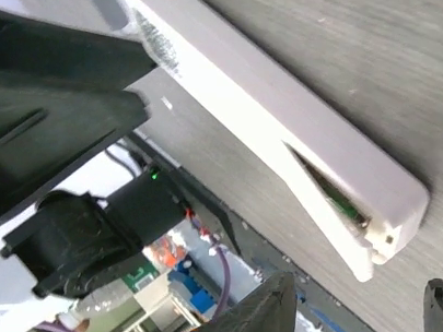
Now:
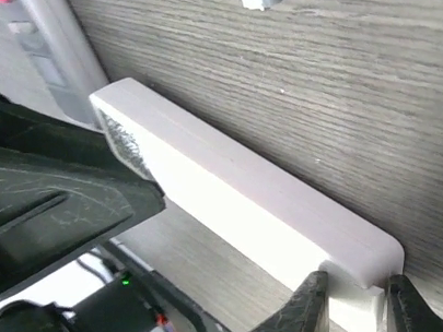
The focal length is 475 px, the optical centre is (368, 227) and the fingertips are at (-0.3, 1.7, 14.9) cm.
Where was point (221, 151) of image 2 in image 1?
[258, 72]
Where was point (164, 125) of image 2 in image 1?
[201, 34]
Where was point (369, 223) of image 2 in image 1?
[397, 164]
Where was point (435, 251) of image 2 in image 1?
out of view
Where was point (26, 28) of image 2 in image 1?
out of view
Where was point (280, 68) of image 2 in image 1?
out of view
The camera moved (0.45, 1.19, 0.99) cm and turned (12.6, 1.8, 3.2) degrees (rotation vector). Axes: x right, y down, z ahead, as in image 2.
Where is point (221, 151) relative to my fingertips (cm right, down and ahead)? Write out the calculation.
Same point in image 1: (258, 72)
Lens distortion: small
Without the rotation = (258, 72) rotated by (-12.6, -1.8, -3.2) degrees = (242, 187)
Shift in y = 187 - 151 = 36 px
Pixels from centre = 187 - 227 = -40 px
Depth = (focal length * move down - pixels from centre * move ahead) / shift = (475 * 1.19 - (-40) * 0.99) / 36 = (565.25 - (-39.6)) / 36 = 604.85 / 36 = 16.8 cm
Right of the camera = (x - centre x) * depth / focal length = (221 - 368) * 16.8 / 475 = -5.2 cm
Down from the camera = (y - centre y) * depth / focal length = (151 - 227) * 16.8 / 475 = -2.7 cm
From the fingertips = (right, down, depth) - fingertips = (-5.2, -2.7, 16.8) - (-0.3, 1.7, 14.9) = (-4.9, -4.4, 1.9) cm
Between the fingers? no
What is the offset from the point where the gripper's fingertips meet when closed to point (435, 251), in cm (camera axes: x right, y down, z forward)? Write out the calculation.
Same point in image 1: out of view, so can't triangulate
Estimated depth ≈ 13.7 cm
Right of the camera = (x - centre x) * depth / focal length = (435 - 368) * 13.7 / 475 = 1.9 cm
Down from the camera = (y - centre y) * depth / focal length = (251 - 227) * 13.7 / 475 = 0.7 cm
From the fingertips = (right, down, depth) - fingertips = (1.9, 0.7, 13.7) - (-0.3, 1.7, 14.9) = (2.2, -1.0, -1.2) cm
Between the fingers? maybe
